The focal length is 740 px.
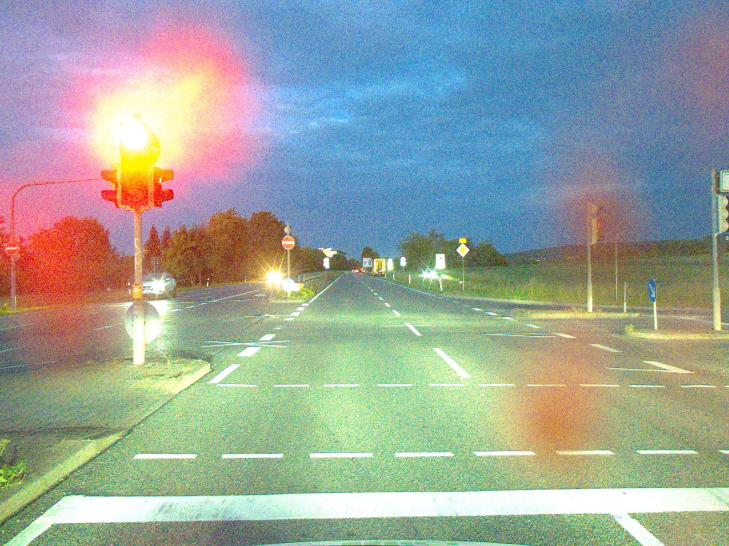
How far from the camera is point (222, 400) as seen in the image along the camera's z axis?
8633mm

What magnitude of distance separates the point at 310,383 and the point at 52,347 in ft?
26.7

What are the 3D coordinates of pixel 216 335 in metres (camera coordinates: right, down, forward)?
(-3.54, 1.42, 17.55)

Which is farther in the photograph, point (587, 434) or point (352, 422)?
point (352, 422)

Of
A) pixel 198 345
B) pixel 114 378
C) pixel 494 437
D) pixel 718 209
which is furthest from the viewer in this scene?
pixel 718 209

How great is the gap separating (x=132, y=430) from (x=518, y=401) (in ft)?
14.4

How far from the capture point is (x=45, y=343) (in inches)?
652

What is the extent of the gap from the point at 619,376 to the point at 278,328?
1054cm

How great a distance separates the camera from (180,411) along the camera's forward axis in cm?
796

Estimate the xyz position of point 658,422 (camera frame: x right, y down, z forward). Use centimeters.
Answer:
(301, 146, 756)

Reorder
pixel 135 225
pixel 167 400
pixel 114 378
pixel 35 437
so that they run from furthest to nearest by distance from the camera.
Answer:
pixel 135 225 → pixel 114 378 → pixel 167 400 → pixel 35 437

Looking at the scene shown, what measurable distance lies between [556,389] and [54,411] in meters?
6.09

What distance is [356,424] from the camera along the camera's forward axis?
735 cm

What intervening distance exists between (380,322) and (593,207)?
9509mm

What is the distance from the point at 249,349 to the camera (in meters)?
14.2

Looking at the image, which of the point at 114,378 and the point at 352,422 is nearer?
the point at 352,422

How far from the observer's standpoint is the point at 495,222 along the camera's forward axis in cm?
4573

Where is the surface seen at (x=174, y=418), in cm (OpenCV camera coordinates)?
(-198, 144, 766)

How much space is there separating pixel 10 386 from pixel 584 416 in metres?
6.94

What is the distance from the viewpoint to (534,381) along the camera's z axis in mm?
10316

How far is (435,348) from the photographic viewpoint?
14.4 metres

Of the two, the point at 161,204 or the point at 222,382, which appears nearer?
the point at 222,382

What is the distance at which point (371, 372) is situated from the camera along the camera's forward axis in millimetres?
11140
